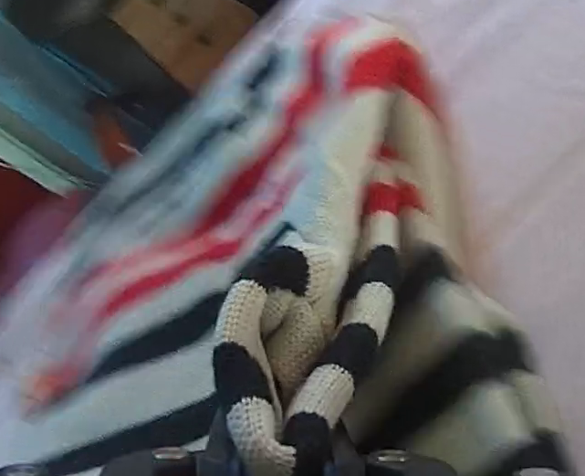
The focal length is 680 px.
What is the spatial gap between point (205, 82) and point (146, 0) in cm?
21.5

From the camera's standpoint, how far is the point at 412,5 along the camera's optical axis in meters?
0.322

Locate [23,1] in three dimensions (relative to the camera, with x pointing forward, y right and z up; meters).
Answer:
(1.297, -0.566, 0.506)

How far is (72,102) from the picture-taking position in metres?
1.596

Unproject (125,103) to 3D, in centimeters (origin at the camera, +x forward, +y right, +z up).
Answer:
(137.4, -34.9, 28.3)

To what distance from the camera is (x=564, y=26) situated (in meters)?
0.234

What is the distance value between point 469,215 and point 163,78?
123.2 cm

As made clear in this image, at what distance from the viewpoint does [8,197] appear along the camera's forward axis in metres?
1.752

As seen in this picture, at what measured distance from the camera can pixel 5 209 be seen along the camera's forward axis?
1.767 metres

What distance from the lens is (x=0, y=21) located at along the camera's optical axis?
1441mm

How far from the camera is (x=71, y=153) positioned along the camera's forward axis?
5.565 ft

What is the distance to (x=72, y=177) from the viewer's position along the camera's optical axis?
69.91 inches

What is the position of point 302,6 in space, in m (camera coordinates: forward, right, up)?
(0.416, 0.007, 0.148)

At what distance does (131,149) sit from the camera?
1.152m

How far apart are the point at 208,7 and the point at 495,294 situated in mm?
1267
